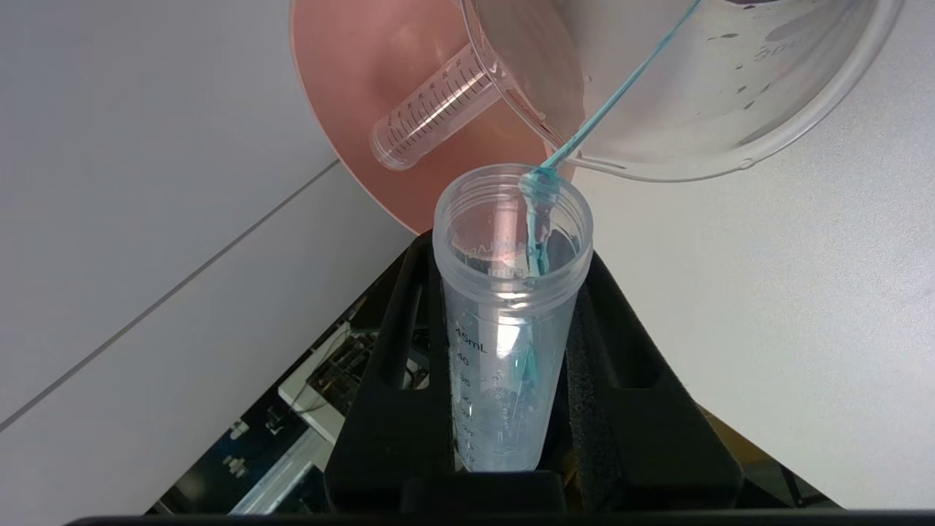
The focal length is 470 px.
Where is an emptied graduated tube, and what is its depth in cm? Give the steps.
Pixel: (453, 97)
Endpoints: (415, 91), (450, 135)
Apparent size = √((450 − 415)² + (135 − 91)²) = 56 px
Actual size ≈ 2.7 cm
Depth = focal length × actual size ÷ apparent size = 470 × 2.7 ÷ 56 = 22.7 cm
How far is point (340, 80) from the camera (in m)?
0.25
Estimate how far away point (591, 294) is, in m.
0.10
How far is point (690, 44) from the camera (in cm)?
18.9
